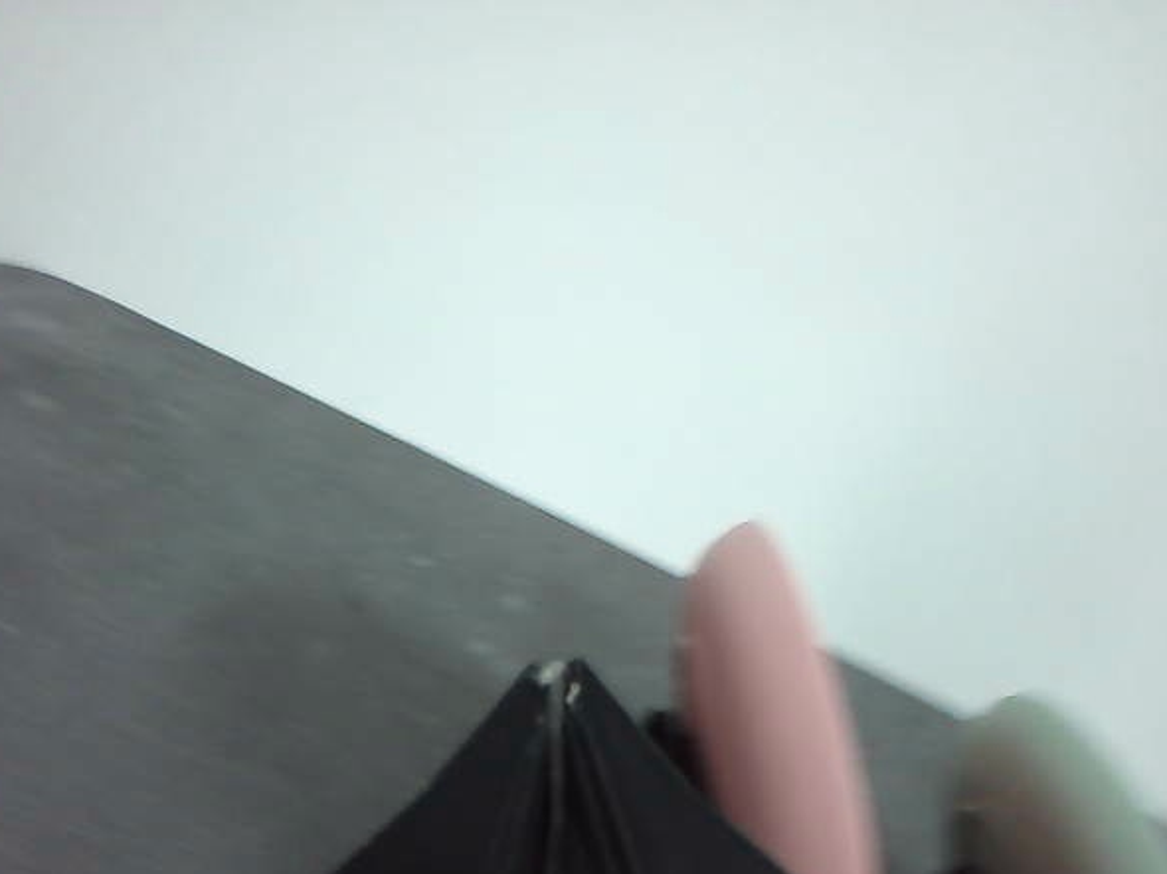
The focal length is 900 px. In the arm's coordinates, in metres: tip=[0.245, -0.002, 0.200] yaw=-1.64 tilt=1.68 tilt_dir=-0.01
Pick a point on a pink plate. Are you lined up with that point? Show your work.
Pink plate: pixel (770, 722)
Where the gripper would land, going straight down: below the picture
Error right in the picture ≈ 0.081 m
Error up in the picture ≈ 0.110 m
Picture right, in the arm's axes = (cos(yaw), sin(yaw)) = (cos(-1.64), sin(-1.64)) = (-0.069, -0.998)
Picture up, in the arm's axes = (-sin(yaw), cos(yaw)) = (0.998, -0.069)
Move = error right · picture right + error up · picture up = 0.081 · (-0.069, -0.998) + 0.110 · (0.998, -0.069) = (0.104, -0.088) m
Goal = tip + move = (0.245, -0.002) + (0.104, -0.088) = (0.349, -0.090) m
Distance to move = √(0.104² + (-0.088)²) = 0.136 m
Lined up (within 0.02 m)? 0.136 ≥ 0.02, so no
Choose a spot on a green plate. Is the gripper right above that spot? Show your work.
Green plate: pixel (1067, 833)
Where the gripper would land, going straight down: below the picture
Error right in the picture ≈ 0.215 m
Error up in the picture ≈ 0.157 m
Picture right, in the arm's axes = (cos(yaw), sin(yaw)) = (cos(-1.64), sin(-1.64)) = (-0.069, -0.998)
Picture up, in the arm's axes = (-sin(yaw), cos(yaw)) = (0.998, -0.069)
Move = error right · picture right + error up · picture up = 0.215 · (-0.069, -0.998) + 0.157 · (0.998, -0.069) = (0.142, -0.225) m
Goal = tip + move = (0.245, -0.002) + (0.142, -0.225) = (0.387, -0.227) m
Distance to move = √(0.142² + (-0.225)²) = 0.266 m
Lined up (within 0.02 m)? 0.266 ≥ 0.02, so no
